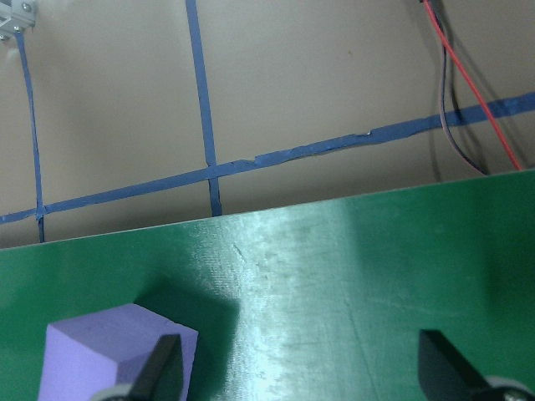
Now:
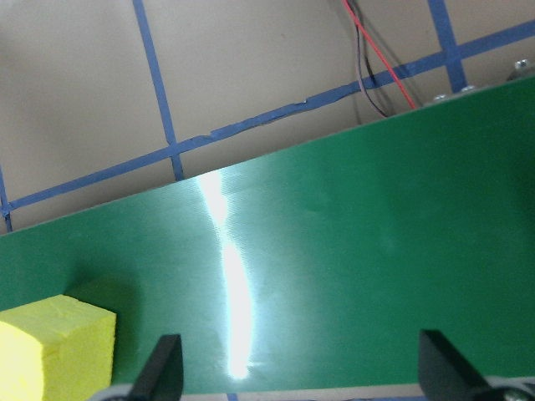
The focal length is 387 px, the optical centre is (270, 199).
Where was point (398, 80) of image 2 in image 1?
[492, 119]
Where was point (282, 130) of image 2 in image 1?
[337, 165]
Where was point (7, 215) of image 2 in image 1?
[41, 218]
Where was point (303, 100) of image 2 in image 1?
[367, 132]
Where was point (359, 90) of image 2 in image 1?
[439, 126]
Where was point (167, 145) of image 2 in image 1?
[206, 166]
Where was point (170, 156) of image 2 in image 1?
[208, 179]
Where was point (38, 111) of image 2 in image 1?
[81, 115]
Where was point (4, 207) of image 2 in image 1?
[38, 210]
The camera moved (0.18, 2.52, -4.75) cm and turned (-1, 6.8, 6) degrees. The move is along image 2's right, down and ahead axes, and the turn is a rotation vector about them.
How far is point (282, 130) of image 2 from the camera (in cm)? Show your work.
Same point in image 1: (337, 165)
Lens distortion: small
With the camera's turn undone = (337, 165) rotated by (1, -6.8, -6) degrees = (286, 154)
Shift in y = 154 - 130 = 24 px
Pixels from centre = 154 - 199 = -45 px
Depth = (focal length × move down - pixels from centre × move ahead) / shift = (387 × 2.52 - (-45) × (-4.75)) / 24 = (975.24 - 213.75) / 24 = 761.49 / 24 = 31.7 cm
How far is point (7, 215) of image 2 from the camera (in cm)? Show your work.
Same point in image 1: (41, 218)
Lens distortion: small
With the camera's turn undone = (41, 218) rotated by (1, -6.8, -6) degrees = (-22, 241)
Shift in x = -22 - 7 = -29 px
Pixels from centre = -22 - 270 = -292 px
Depth = (focal length × move right - pixels from centre × move ahead) / shift = (387 × 0.18 - (-292) × (-4.75)) / (-29) = (69.66 - 1387) / (-29) = -1317.34 / (-29) = 45.4 cm
